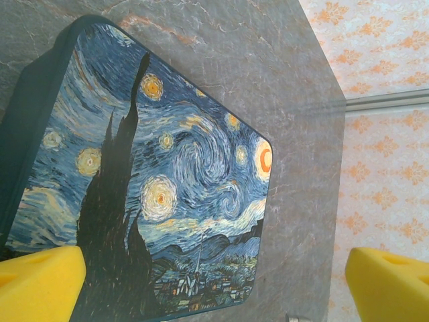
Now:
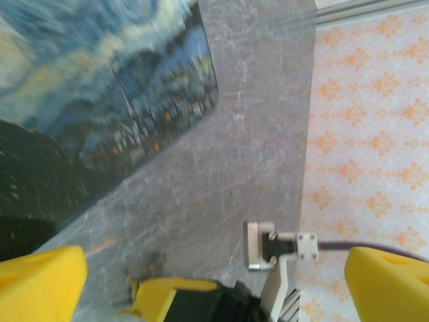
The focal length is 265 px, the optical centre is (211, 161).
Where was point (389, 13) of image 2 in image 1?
[414, 108]
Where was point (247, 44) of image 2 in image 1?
[284, 145]
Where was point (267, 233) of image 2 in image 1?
out of view
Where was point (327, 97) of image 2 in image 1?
[356, 179]
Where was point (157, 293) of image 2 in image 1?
out of view
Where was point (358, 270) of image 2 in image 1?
on the gripper
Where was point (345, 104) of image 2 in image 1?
[374, 188]
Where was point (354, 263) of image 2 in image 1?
on the gripper
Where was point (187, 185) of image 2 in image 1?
hidden
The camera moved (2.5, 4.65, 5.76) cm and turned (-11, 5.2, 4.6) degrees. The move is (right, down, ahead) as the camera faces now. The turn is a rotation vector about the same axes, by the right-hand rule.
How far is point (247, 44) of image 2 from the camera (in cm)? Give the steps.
Same point in image 1: (284, 145)
Lens distortion: small
With the camera's turn undone = (284, 145) rotated by (11, -5.2, -4.6) degrees = (257, 89)
Disparity in y = 89 − 44 = 45 px
Pixels from centre = 89 − 161 = -72 px
Depth = (focal length × move down − pixels from centre × move ahead) / disparity = (265 × 4.65 − (-72) × 5.76) / 45 = (1232.25 − (-414.72)) / 45 = 1646.97 / 45 = 36.6 cm
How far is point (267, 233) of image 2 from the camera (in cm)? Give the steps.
Same point in image 1: out of view, so can't triangulate
Depth by eye ≈ 21.3 cm
